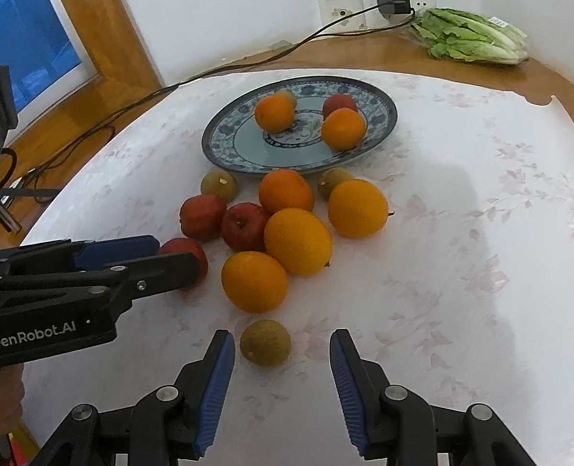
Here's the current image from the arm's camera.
From the viewpoint of this photo, the surface at (293, 202) is 17.3 centimeters away.
Measured point to point, the surface at (293, 202) and the small brownish-green round fruit at pixel (265, 341) are 8.2 centimeters apart.
Along the camera's viewing axis, the surface at (279, 261) is 15.7 centimeters out.
In this photo, of the surface at (176, 51) and the small brownish-green round fruit at pixel (265, 341), the one closer to the camera is the small brownish-green round fruit at pixel (265, 341).
The surface at (176, 51) lies at a distance from the surface at (279, 261) of about 50.6 centimeters.
Of the surface at (234, 396) and the surface at (127, 79), the more remote from the camera is the surface at (127, 79).
The surface at (177, 108) sits 37.6 centimeters from the camera.
The photo places the surface at (432, 206) at a depth of 18.1 centimeters.
